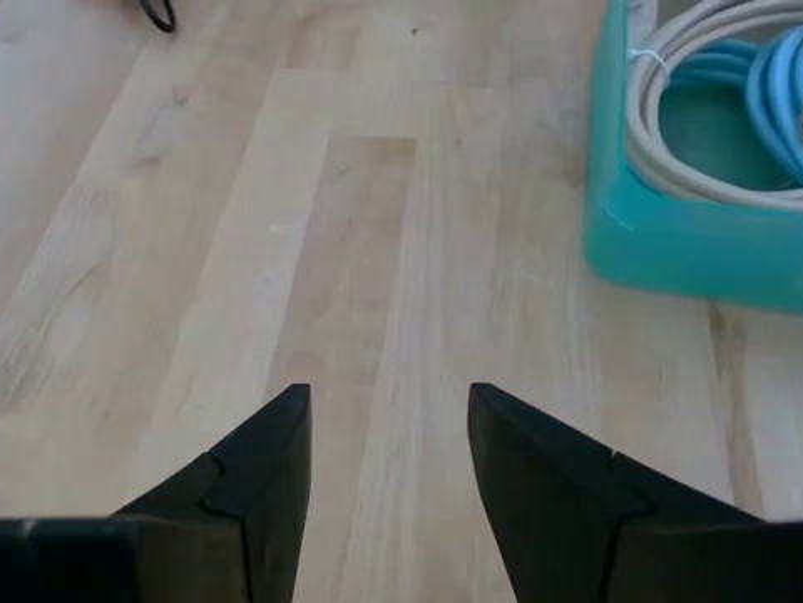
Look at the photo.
Query: Give the distance from the end effector fingertips to the teal bin located at 780,260. Use mm.
Result: The fingertips are 196 mm from the teal bin located at 780,260.
